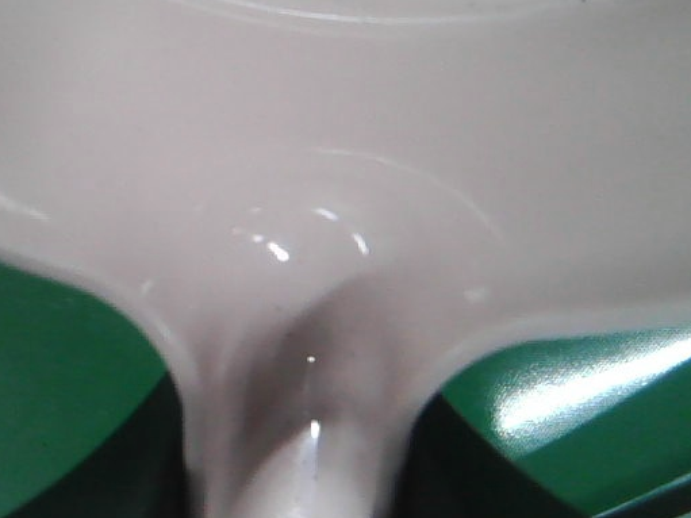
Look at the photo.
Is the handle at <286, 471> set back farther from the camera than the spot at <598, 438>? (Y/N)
N
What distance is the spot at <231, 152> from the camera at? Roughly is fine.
12 cm
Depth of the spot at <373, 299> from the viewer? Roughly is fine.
12 cm
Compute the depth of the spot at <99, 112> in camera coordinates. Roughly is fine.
11 cm
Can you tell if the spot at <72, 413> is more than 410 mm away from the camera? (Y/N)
N
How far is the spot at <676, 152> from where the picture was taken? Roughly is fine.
12 cm
